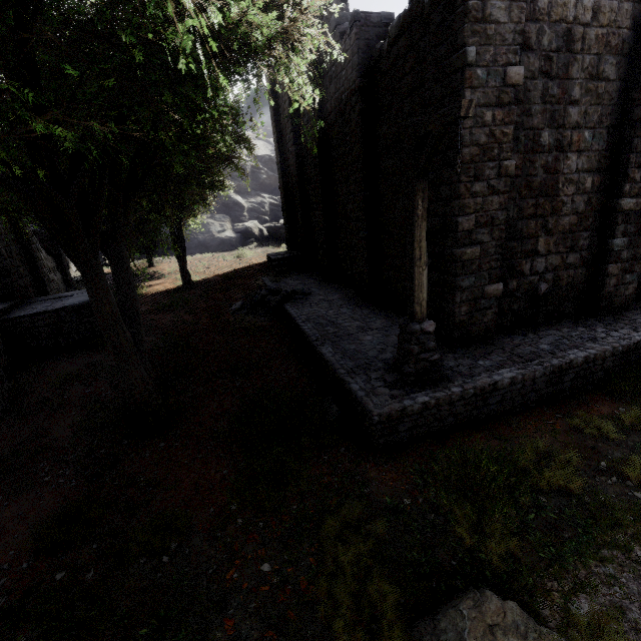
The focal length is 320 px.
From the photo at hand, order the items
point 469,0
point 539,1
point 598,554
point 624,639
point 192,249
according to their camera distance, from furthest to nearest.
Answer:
point 192,249 > point 539,1 > point 469,0 > point 598,554 > point 624,639

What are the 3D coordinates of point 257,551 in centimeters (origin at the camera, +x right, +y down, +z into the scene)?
(-83, 305, 423)

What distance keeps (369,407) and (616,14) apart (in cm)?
983

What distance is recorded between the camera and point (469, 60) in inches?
232

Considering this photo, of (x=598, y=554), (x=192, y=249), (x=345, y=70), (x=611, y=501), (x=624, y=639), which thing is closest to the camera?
(x=624, y=639)

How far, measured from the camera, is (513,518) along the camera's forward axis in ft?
14.0

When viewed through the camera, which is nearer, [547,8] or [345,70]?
[547,8]

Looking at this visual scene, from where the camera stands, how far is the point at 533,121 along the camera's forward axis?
7.03 meters

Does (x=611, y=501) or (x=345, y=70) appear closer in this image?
(x=611, y=501)

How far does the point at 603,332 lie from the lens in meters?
8.04

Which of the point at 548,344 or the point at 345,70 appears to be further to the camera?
the point at 345,70

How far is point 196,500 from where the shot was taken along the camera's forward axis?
5105 millimetres

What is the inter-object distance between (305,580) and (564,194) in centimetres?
961

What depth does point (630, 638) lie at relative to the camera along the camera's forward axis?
3088mm

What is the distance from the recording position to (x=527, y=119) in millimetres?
6973

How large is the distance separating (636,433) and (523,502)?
127 inches

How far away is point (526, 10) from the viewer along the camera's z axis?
6273 mm

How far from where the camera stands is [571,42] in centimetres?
674

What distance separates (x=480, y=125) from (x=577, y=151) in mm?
3134

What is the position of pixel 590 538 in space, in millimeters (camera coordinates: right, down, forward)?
(3448, 2782, 4094)

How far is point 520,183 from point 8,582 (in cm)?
1132

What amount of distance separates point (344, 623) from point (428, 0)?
1037 centimetres

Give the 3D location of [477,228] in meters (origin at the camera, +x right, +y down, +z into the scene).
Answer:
(3.47, -2.03, 7.10)
